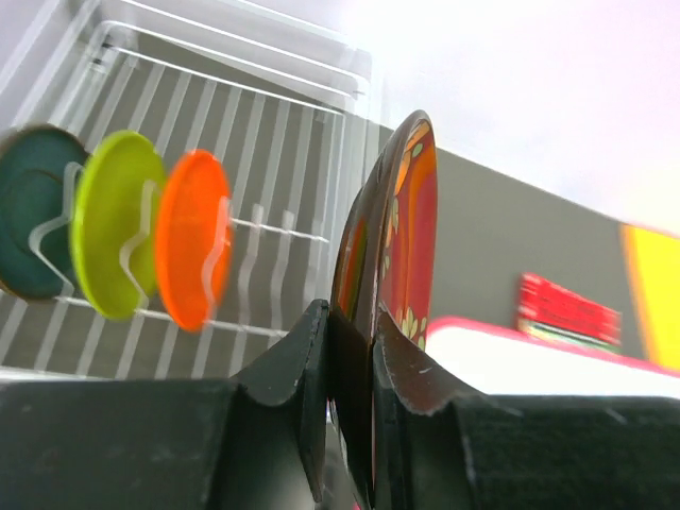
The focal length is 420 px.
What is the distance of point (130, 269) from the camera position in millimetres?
332

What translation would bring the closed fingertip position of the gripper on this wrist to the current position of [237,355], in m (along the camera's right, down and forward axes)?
(-0.105, 0.076, 0.248)

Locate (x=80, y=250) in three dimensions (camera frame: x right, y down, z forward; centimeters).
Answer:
(-17.6, -0.4, 27.2)

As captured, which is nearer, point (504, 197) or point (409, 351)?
point (409, 351)

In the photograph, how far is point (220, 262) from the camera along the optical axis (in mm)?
389

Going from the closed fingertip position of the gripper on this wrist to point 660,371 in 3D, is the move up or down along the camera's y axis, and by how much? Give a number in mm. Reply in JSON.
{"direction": "down", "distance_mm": 64}

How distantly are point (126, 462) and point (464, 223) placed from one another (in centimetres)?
56.3

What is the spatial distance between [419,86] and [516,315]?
1.028ft

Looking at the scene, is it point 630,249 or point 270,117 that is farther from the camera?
point 630,249

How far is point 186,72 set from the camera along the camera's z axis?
514 mm

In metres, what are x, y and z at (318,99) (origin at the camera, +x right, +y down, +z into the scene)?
(-0.037, -0.211, 0.560)

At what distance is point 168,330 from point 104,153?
17.2 cm

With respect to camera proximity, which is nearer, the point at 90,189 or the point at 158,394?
the point at 158,394

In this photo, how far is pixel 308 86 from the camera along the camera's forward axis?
1.778 feet

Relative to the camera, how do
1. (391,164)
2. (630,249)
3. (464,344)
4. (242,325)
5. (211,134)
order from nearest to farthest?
(391,164) → (464,344) → (242,325) → (211,134) → (630,249)

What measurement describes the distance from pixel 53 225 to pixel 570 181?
2.098 ft

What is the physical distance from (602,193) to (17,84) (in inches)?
29.75

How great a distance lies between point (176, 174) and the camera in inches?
11.94

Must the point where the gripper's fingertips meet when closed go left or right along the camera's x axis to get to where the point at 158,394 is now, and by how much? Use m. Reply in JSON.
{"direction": "left", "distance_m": 0.016}

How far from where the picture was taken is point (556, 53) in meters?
0.45

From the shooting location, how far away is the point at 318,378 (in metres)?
0.09

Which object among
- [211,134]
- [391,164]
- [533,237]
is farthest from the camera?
[533,237]

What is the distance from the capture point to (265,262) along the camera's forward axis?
44.6 cm

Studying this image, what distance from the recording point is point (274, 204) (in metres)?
0.48

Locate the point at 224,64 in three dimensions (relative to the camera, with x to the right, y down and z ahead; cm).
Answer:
(-15.6, -24.7, 53.3)

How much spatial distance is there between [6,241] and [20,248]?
0.01 metres

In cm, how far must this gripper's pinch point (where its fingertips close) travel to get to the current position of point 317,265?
31.6
